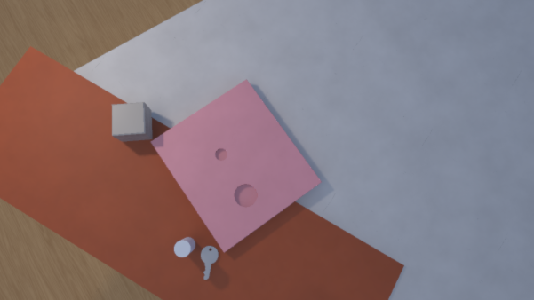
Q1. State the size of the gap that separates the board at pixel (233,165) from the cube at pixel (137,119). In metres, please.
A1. 0.005

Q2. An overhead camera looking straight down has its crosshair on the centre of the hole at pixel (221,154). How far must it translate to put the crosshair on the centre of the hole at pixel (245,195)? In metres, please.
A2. 0.068

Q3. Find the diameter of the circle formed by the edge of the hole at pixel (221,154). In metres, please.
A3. 0.017

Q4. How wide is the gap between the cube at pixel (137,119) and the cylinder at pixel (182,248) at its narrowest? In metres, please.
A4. 0.150

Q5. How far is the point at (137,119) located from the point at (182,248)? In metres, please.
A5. 0.182

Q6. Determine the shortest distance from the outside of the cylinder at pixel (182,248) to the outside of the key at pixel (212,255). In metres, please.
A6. 0.011

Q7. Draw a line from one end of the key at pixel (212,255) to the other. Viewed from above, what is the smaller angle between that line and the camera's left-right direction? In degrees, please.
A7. 80

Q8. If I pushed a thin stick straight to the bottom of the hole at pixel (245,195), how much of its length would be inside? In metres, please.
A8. 0.007

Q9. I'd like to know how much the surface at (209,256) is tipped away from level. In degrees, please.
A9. 1

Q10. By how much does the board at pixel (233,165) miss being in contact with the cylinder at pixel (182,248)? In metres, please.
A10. 0.026

